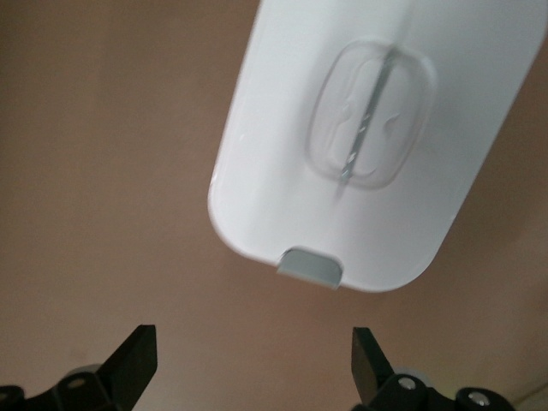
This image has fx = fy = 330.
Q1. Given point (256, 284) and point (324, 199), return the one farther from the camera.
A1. point (256, 284)

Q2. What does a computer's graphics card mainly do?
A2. A graphics card mainly produces the images that are shown on the screen.

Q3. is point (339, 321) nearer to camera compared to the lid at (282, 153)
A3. No.

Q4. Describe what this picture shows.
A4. A white plastic container or lid with rounded corners, a grey tab on its edge and a clear raised part in the middle lies on a plain brown surface, with two black gripper fingers at the bottom of the view.

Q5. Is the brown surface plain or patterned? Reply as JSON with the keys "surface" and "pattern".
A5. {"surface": "brown", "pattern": "plain"}

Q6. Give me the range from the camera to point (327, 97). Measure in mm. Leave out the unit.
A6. 299

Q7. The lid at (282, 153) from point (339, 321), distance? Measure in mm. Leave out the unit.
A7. 325

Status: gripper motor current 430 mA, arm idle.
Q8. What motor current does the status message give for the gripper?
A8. The gripper motor current is given as 430 mA.

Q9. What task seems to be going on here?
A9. A gripper seems to be approaching a white plastic container or its lid, perhaps to handle it.

